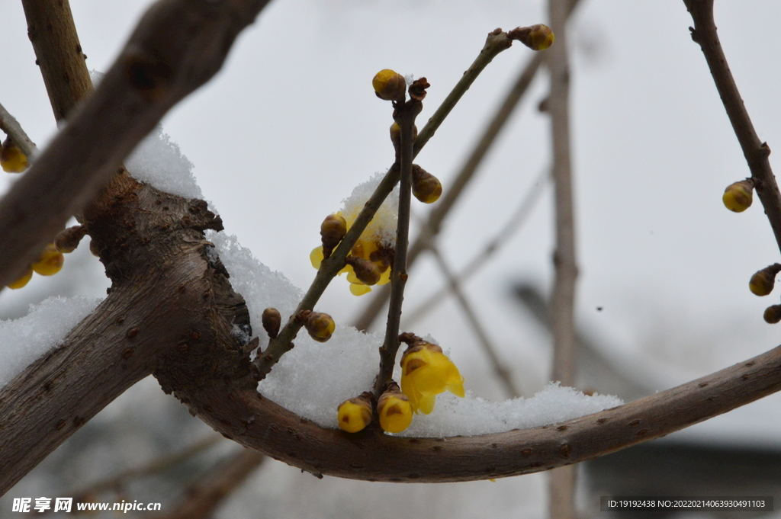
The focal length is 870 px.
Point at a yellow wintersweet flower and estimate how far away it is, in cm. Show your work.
Location: (428, 376)
Opposite edges: (419, 339), (432, 410)
Size in pixels = sqrt((432 - 419)^2 + (410 - 339)^2) = 72 px
Actual size: about 1.9 cm
Distance = focal length * actual size / size in pixels = 870 * 1.9 / 72 = 23.0 cm
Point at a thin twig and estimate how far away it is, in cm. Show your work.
Location: (372, 206)
Opposite edges: (255, 373), (499, 33)
Size in pixels = sqrt((499 - 255)^2 + (373 - 33)^2) = 418 px
Actual size: about 10.9 cm
Distance = focal length * actual size / size in pixels = 870 * 10.9 / 418 = 22.7 cm
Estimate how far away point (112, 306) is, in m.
0.235
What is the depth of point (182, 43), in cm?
14.3
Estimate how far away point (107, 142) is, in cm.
14.8
